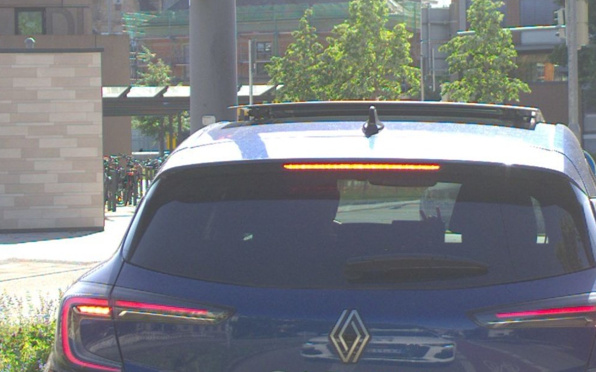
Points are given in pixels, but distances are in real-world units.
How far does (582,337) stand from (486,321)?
0.78 feet

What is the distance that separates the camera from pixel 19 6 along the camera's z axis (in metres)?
70.0

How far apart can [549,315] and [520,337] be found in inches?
3.6

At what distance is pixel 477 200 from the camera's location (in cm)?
517

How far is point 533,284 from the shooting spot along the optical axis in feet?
16.4

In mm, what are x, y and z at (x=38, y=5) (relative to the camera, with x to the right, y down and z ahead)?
(-8810, -6116, 70400)

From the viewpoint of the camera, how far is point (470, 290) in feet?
16.3

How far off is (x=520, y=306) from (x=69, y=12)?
6617cm

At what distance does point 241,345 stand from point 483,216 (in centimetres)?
73

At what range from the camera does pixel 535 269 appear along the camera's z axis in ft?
16.5

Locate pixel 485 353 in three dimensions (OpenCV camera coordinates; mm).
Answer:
(446, 396, 4930)

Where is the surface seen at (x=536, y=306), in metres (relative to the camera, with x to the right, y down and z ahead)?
(0.57, 0.29, 4.97)

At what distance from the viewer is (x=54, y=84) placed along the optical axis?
32559mm

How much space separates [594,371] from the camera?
496 centimetres

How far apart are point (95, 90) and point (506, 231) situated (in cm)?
2789

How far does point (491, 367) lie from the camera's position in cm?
493

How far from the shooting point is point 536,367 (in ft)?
16.2

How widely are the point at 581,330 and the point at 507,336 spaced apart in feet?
0.68
